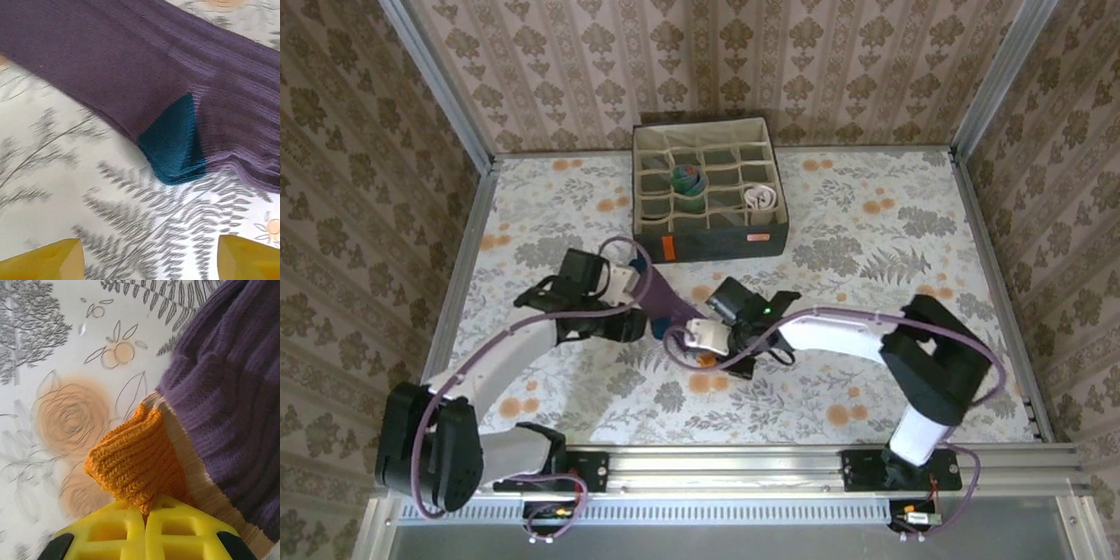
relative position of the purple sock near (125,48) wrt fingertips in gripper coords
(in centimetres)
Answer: 1.2 to the left / 4.9 up / 10.6 forward
